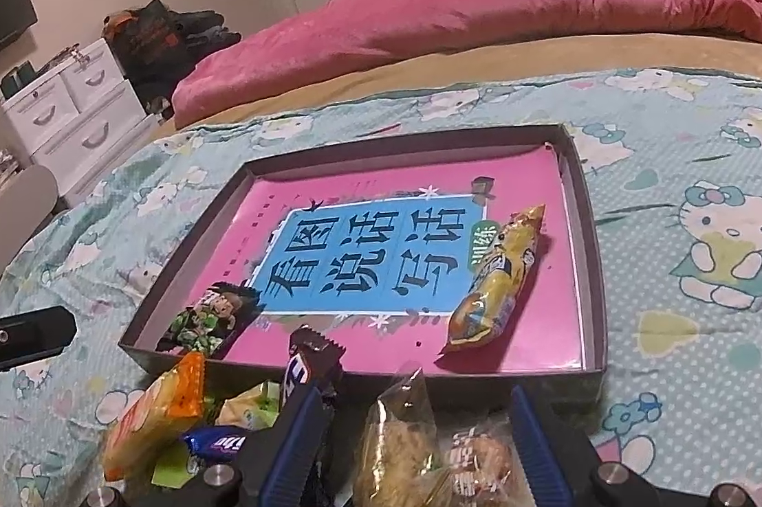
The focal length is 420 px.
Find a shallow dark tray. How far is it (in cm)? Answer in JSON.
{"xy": [593, 277], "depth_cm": 20.9}
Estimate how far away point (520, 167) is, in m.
0.319
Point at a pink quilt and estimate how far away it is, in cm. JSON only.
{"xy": [562, 3], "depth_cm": 52.9}
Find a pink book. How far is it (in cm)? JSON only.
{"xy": [404, 271], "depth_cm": 27.1}
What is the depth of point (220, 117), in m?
0.616
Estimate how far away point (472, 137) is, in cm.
33.6
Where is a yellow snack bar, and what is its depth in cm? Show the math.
Position in the image: (496, 284)
Endpoints: (476, 271), (519, 293)
Span in pixels = √((519 - 476)² + (293 - 271)²) = 48 px
Physical span ≈ 2.6 cm
Distance = focal length × physical span / span in pixels = 420 × 2.6 / 48 = 22.8 cm
